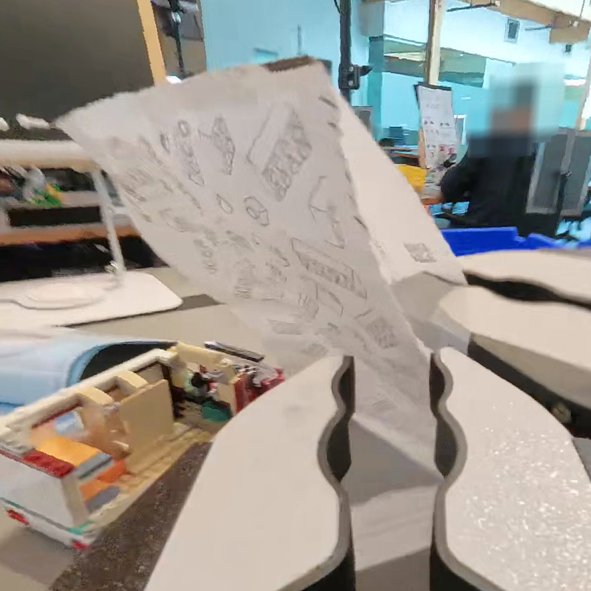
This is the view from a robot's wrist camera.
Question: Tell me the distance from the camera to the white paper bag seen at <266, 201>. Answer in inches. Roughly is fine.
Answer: 6

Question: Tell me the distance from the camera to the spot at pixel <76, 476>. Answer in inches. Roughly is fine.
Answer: 10

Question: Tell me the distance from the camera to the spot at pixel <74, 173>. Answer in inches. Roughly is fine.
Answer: 93

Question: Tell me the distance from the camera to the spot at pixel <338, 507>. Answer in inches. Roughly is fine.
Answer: 3

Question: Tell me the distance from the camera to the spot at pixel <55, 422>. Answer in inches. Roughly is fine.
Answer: 11

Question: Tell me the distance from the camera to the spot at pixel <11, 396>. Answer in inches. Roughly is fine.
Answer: 16

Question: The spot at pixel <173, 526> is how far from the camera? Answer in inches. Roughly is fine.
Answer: 3

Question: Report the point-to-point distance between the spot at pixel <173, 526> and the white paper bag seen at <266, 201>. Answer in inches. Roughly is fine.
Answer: 4

